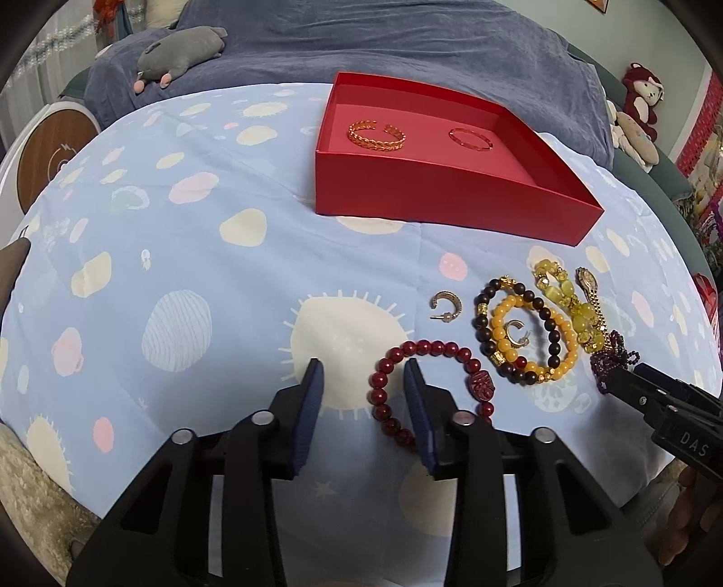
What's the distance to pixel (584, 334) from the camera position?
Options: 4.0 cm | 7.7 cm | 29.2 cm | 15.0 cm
15.0 cm

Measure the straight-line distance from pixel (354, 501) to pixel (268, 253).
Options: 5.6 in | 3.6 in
5.6 in

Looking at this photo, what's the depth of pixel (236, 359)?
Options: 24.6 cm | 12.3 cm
12.3 cm

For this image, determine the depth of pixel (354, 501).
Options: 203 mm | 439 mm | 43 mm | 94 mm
94 mm

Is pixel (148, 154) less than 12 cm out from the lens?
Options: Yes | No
No

